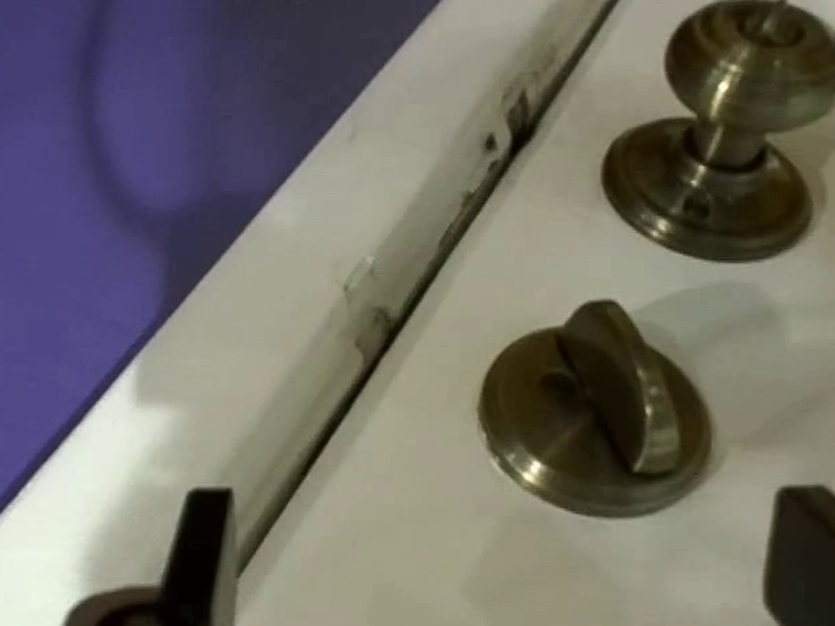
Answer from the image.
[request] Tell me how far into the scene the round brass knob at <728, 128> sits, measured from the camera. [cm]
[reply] 29.7 centimetres
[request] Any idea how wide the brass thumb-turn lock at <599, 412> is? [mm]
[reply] 61 millimetres
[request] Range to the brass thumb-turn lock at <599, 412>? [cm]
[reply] 26.2 centimetres
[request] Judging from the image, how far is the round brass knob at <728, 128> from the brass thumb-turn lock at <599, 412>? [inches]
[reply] 4.1 inches
